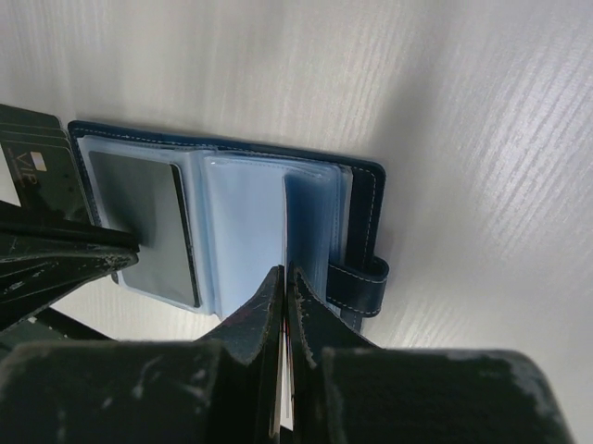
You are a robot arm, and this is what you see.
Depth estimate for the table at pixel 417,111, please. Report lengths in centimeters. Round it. 13 centimeters
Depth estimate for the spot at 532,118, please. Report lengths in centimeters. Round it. 12 centimeters
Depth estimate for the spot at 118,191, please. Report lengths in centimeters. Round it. 19 centimeters
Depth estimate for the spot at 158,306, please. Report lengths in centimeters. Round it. 23 centimeters
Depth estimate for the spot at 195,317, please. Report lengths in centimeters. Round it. 22 centimeters
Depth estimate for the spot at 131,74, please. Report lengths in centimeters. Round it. 16 centimeters
